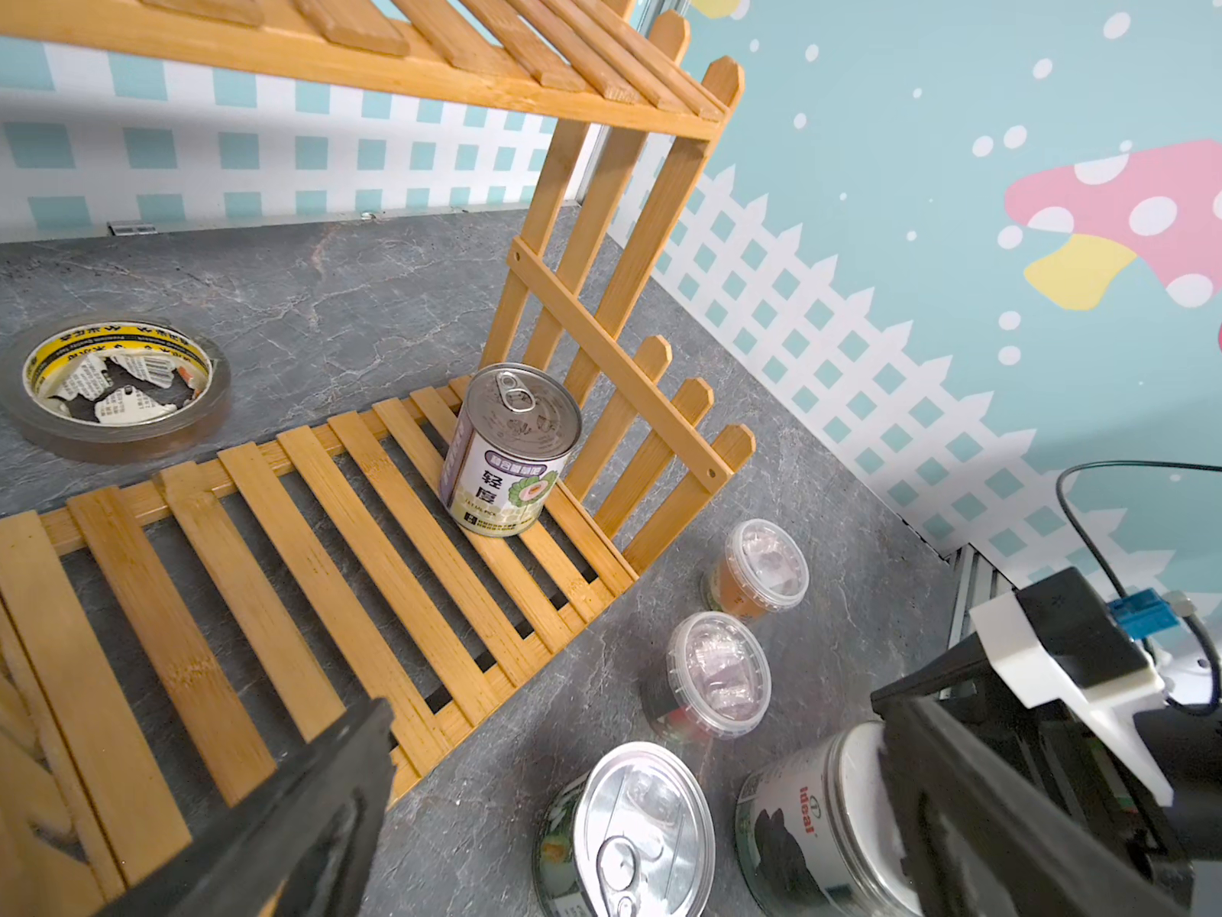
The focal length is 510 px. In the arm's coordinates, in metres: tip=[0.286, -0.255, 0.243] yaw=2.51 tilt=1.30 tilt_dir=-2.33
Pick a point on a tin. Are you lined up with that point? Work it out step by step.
Tin: at (520, 422)
Going straight down, the gripper lands at: (430, 902)
Gap right in the image: about -0.019 m, after correcting for the viewing angle (in raw pixels, the point is right of the landing spot)
Gap up in the image: about 0.202 m
Image right, in the arm's axes = (cos(yaw), sin(yaw)) = (cos(2.51), sin(2.51)) = (-0.807, 0.590)
Image up, in the arm's axes = (-sin(yaw), cos(yaw)) = (-0.590, -0.807)
Move = gap right * image right + gap up * image up = -0.019 * (-0.807, 0.590) + 0.202 * (-0.590, -0.807) = (-0.104, -0.174) m
Target = tip + move = (0.286, -0.255) + (-0.104, -0.174) = (0.182, -0.429) m
Length of the move = sqrt((-0.104)^2 + (-0.174)^2) = 0.203 m
Lined up (within 0.02 m)? 0.203 >= 0.02, so no
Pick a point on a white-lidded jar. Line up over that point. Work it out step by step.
White-lidded jar: at (754, 581)
Going straight down, the gripper lands at: (430, 902)
Gap right in the image: about 0.173 m
Gap up in the image: about 0.171 m
Image right, in the arm's axes = (cos(yaw), sin(yaw)) = (cos(2.51), sin(2.51)) = (-0.807, 0.590)
Image up, in the arm's axes = (-sin(yaw), cos(yaw)) = (-0.590, -0.807)
Move = gap right * image right + gap up * image up = 0.173 * (-0.807, 0.590) + 0.171 * (-0.590, -0.807) = (-0.241, -0.036) m
Target = tip + move = (0.286, -0.255) + (-0.241, -0.036) = (0.045, -0.291) m
Length of the move = sqrt((-0.241)^2 + (-0.036)^2) = 0.244 m
Already lined up (within 0.02 m)? 0.244 >= 0.02, so no
